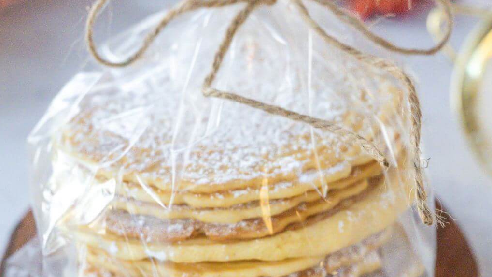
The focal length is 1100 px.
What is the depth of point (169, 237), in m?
0.37
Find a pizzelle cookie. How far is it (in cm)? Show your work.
Position in the image: (233, 212)
Opposite edges: (53, 192), (404, 233)
Apparent size = sqrt((404 - 53)^2 + (233 - 192)^2) = 353 px
Physical size ≈ 12.1 cm
Depth = focal length * physical size / apparent size = 1100 * 12.1 / 353 = 37.7 cm
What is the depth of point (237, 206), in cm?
36.8
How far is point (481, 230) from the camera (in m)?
0.47
